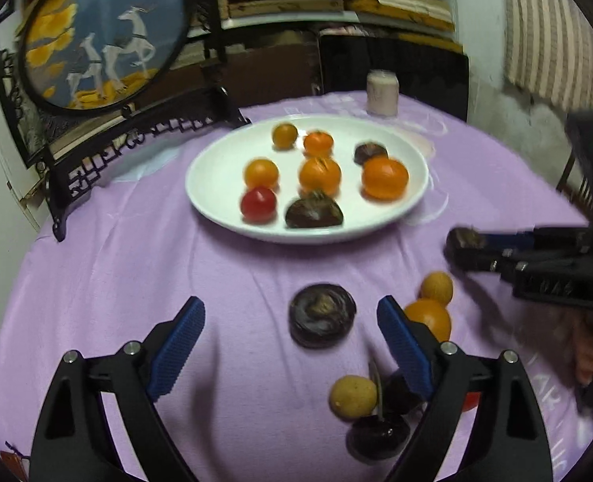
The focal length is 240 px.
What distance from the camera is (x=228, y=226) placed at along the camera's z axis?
0.171 m

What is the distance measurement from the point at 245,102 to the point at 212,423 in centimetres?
112.4

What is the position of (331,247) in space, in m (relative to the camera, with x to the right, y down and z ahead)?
(0.028, 0.006, 0.194)

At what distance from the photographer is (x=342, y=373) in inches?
4.95

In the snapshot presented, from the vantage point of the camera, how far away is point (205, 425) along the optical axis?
10.4 centimetres

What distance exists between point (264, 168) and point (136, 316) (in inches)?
6.83

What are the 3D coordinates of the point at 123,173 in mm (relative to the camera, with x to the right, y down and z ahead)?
(-317, -121, 353)

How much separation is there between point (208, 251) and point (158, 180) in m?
0.195

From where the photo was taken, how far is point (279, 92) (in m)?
0.950

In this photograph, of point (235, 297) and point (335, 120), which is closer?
point (235, 297)

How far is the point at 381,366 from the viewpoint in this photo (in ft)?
0.412

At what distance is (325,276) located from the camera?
176 millimetres

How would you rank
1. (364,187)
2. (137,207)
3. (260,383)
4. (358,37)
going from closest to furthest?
(260,383)
(364,187)
(137,207)
(358,37)

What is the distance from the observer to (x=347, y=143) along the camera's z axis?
310 millimetres

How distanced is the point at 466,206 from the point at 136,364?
0.295 m

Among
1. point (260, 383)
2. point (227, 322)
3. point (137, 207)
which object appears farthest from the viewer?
point (137, 207)

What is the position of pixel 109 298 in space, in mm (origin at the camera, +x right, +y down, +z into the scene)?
(-166, 54, 166)

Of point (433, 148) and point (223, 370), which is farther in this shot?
point (433, 148)

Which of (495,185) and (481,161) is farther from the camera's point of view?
(481,161)

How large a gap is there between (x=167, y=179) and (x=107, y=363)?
0.308m

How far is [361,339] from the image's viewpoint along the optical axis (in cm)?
14.0

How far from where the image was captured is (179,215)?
240 mm

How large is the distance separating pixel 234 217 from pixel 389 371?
6.87 inches
